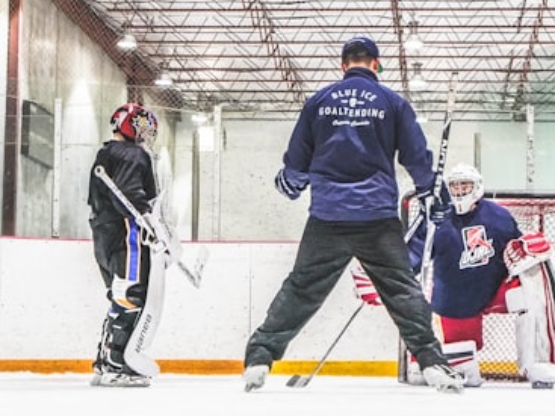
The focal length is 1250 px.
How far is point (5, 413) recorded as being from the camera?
4271 mm

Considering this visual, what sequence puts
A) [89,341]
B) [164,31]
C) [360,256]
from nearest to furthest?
[360,256] < [89,341] < [164,31]

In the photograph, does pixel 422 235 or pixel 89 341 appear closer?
pixel 422 235

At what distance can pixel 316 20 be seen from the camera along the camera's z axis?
2201 centimetres

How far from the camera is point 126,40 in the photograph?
74.6 ft

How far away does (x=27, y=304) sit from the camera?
8.38m

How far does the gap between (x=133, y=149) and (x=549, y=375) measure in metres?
2.48

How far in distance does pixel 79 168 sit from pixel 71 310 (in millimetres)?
961

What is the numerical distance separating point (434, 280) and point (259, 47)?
1798cm

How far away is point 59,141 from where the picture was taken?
8625 mm

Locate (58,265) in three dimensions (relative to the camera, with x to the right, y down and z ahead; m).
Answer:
(-1.46, 0.39, 8.46)

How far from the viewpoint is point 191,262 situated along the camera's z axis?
835 cm

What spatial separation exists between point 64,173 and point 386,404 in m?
4.20

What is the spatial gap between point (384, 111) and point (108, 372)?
2162 mm

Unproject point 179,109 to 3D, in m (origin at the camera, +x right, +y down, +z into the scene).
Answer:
(-0.69, -0.69, 8.88)

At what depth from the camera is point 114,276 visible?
6.53 meters

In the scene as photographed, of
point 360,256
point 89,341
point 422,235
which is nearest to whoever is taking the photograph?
point 360,256

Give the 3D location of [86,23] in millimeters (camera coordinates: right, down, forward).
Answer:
(-3218, -3130, 21524)

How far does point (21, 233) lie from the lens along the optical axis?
27.7 feet

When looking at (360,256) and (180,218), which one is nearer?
(360,256)

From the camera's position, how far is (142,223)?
6.40 meters

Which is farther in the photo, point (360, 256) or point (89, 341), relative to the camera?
point (89, 341)

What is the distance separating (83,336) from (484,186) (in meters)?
2.86
